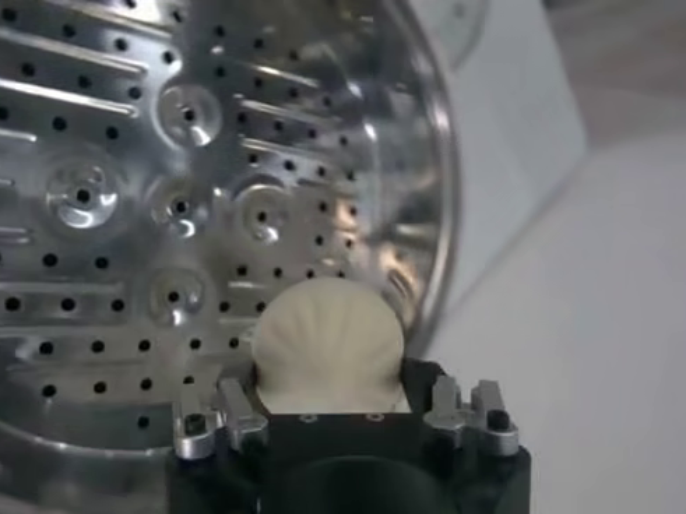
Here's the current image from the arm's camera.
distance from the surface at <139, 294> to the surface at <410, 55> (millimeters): 203
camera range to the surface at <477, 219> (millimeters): 607
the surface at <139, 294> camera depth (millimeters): 250
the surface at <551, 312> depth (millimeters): 530
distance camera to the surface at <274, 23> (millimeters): 281
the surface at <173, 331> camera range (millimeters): 264
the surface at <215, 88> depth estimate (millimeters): 265
